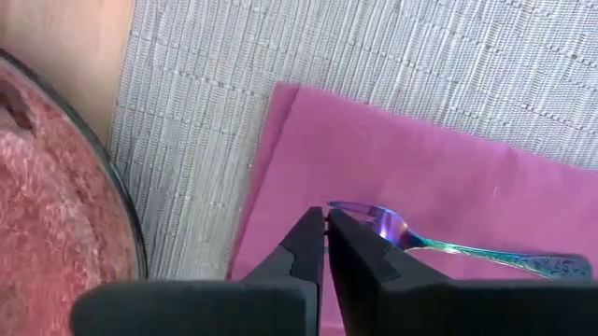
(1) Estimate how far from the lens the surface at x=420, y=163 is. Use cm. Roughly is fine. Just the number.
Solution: 15
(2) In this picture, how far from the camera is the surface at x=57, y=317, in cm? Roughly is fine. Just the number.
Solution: 14
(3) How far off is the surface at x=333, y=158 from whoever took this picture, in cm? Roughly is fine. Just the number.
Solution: 14
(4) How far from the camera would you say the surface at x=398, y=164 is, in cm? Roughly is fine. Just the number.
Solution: 15
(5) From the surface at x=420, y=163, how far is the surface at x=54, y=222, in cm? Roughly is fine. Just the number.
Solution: 17
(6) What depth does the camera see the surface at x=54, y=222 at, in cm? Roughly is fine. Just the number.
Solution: 13
